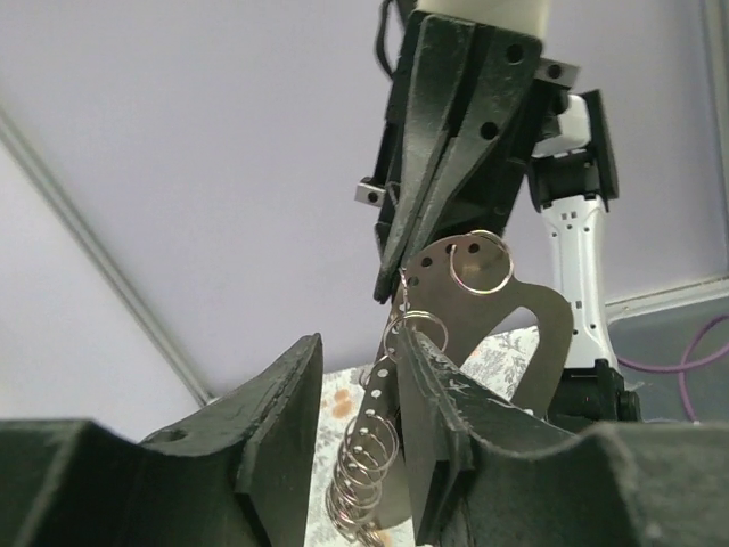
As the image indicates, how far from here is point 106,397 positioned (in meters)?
0.873

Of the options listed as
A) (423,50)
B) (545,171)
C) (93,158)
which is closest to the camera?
(423,50)

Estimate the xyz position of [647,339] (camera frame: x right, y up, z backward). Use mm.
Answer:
(403, -93, -691)

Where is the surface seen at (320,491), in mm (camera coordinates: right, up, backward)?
(-63, -316, -704)

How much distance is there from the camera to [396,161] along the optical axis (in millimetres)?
235

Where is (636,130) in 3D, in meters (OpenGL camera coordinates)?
(0.365, 0.192, -0.655)

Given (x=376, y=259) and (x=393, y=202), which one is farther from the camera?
(x=376, y=259)

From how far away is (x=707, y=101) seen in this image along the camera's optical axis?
619mm

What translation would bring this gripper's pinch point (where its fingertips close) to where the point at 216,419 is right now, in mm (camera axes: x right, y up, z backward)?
(-22, -3, 71)

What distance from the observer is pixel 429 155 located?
0.196 m

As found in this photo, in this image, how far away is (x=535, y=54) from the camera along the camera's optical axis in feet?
0.641

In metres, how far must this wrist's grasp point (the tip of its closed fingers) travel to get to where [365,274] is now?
0.707

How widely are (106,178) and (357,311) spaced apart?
50.1 centimetres

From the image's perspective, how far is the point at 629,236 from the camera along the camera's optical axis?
731 mm

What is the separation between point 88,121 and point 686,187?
0.925m

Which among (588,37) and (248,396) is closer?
(248,396)

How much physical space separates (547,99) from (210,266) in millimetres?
785

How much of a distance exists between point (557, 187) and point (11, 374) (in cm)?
82.3

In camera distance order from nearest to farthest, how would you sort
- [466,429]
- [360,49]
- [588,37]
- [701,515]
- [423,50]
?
[701,515] < [466,429] < [423,50] < [588,37] < [360,49]

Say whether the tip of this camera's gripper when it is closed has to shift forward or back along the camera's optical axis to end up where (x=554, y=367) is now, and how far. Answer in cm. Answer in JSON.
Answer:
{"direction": "forward", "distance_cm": 2.1}

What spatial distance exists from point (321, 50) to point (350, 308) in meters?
0.433

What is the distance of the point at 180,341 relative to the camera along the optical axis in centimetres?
102.2

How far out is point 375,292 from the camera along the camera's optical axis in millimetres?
183

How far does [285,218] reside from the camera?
83.2 centimetres

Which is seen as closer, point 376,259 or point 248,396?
point 248,396

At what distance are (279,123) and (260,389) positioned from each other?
71.2cm

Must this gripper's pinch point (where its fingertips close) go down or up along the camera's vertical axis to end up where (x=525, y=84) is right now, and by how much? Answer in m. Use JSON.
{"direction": "up", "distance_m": 0.096}
